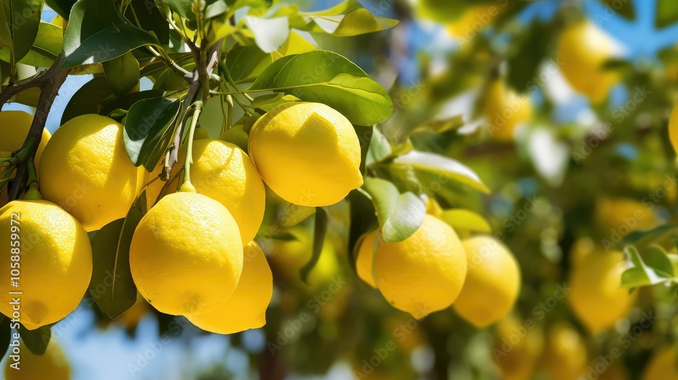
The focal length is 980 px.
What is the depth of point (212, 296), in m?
0.549
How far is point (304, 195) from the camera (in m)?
0.604
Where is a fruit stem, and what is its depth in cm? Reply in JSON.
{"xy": [190, 140], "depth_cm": 58.4}
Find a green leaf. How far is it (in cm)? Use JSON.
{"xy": [329, 85], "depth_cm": 63.3}
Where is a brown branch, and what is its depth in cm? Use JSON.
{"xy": [39, 118], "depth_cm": 60.9}
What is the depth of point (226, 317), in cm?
61.8
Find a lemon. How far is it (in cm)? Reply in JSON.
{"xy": [186, 255], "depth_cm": 53.9}
